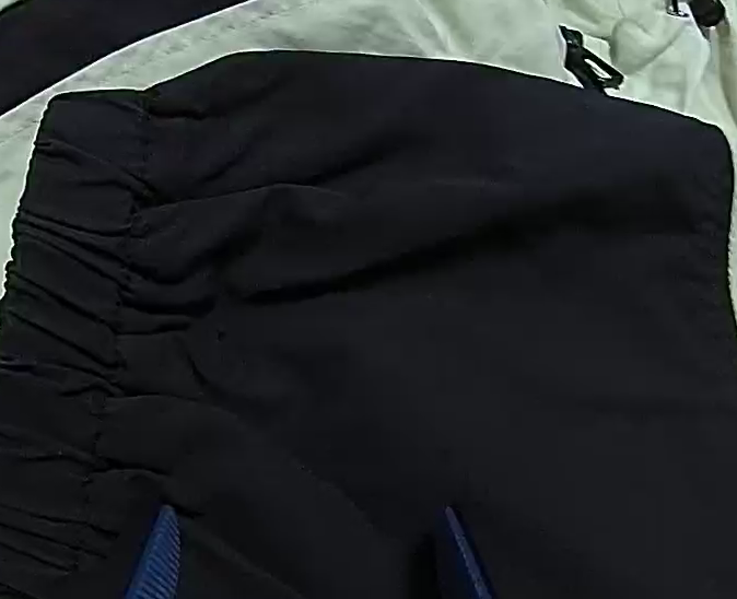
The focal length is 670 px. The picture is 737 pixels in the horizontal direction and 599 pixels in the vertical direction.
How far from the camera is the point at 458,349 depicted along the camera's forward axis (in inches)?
5.47

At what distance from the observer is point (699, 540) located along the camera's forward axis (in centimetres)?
13.0

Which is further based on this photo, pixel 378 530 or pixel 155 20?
pixel 155 20

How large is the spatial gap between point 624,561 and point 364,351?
2.70 inches

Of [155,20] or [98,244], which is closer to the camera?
[98,244]

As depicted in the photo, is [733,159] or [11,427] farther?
[733,159]

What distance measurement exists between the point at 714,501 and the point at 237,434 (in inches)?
4.32

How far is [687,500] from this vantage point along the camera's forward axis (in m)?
0.14

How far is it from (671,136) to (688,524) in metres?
0.10

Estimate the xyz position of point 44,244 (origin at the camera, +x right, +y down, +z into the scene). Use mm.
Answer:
(-62, -11, 118)

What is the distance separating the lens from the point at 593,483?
0.13 metres

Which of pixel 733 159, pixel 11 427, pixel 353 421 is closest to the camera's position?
pixel 11 427

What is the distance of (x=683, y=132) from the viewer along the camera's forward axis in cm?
17.2

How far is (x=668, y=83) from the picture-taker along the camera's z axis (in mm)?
220

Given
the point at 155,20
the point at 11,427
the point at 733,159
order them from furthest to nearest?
the point at 733,159
the point at 155,20
the point at 11,427

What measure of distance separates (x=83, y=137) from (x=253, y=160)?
0.04 m

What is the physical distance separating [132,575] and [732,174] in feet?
0.60

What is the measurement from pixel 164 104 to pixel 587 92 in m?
0.11

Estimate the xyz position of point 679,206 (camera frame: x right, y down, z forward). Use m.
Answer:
(0.084, -0.026, 0.167)

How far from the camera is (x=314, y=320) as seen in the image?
134 millimetres

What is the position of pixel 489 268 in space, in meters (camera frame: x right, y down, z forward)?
(0.028, -0.007, 0.152)

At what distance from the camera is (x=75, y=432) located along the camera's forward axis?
0.11 meters

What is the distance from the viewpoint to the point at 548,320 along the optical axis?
150mm
